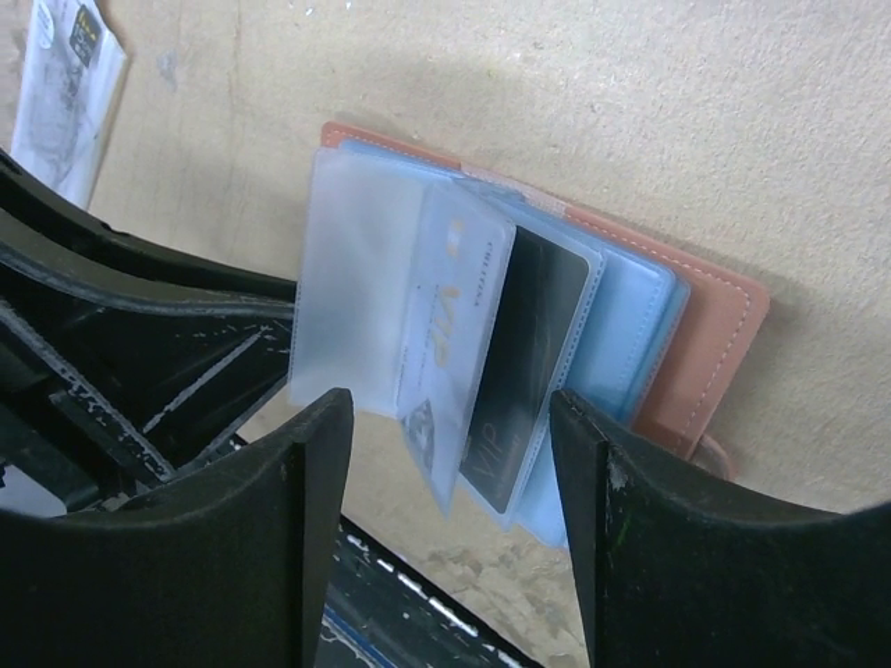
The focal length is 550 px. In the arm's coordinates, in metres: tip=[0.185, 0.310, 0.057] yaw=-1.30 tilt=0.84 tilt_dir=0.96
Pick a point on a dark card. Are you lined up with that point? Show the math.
Dark card: pixel (529, 362)
Where the gripper would land if lowered straight down: (498, 373)
Gap right in the image ≈ 0.012 m
Gap up in the image ≈ 0.006 m
Image right, in the arm's axes = (cos(yaw), sin(yaw)) = (cos(-1.30), sin(-1.30)) = (0.267, -0.964)
Image up, in the arm's axes = (-sin(yaw), cos(yaw)) = (0.964, 0.267)
Move = gap right · image right + gap up · image up = 0.012 · (0.267, -0.964) + 0.006 · (0.964, 0.267) = (0.009, -0.010) m
Goal = tip + move = (0.185, 0.310) + (0.009, -0.010) = (0.194, 0.300) m
Distance to move = √(0.009² + (-0.010)²) = 0.013 m
Lined up (within 0.02 m)? 0.013 < 0.02, so yes
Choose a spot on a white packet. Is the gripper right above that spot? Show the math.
White packet: pixel (63, 84)
Where the gripper would land if lowered straight down: (498, 373)
Gap right in the image ≈ -0.282 m
Gap up in the image ≈ 0.110 m
Image right, in the arm's axes = (cos(yaw), sin(yaw)) = (cos(-1.30), sin(-1.30)) = (0.267, -0.964)
Image up, in the arm's axes = (-sin(yaw), cos(yaw)) = (0.964, 0.267)
Move = gap right · image right + gap up · image up = -0.282 · (0.267, -0.964) + 0.110 · (0.964, 0.267) = (0.031, 0.301) m
Goal = tip + move = (0.185, 0.310) + (0.031, 0.301) = (0.216, 0.611) m
Distance to move = √(0.031² + 0.301²) = 0.303 m
Lined up (within 0.02 m)? 0.303 ≥ 0.02, so no
